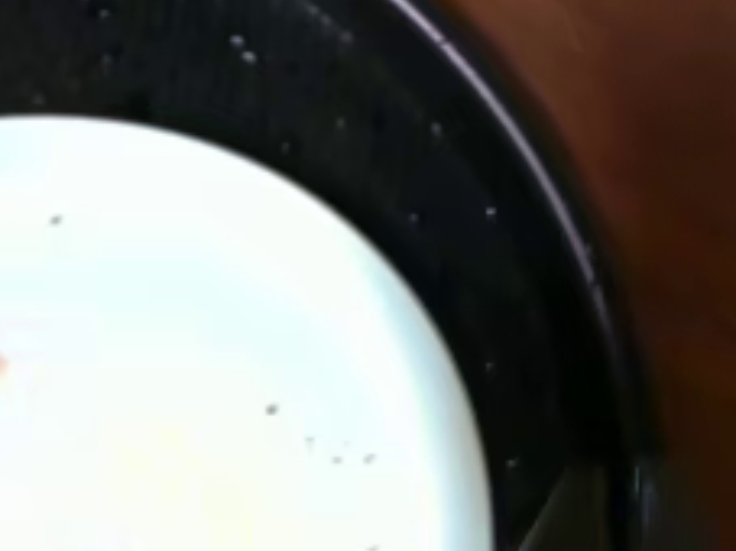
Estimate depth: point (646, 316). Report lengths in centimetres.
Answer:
28.8
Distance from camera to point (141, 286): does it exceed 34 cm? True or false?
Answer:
False.
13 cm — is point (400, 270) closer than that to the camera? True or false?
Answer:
False.
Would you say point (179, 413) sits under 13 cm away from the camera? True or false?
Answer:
False.
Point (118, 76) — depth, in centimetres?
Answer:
27.1
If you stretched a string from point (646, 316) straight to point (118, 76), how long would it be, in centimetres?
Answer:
15.0
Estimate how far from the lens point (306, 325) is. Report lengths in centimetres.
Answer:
25.7
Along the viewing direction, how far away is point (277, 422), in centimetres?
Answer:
25.7
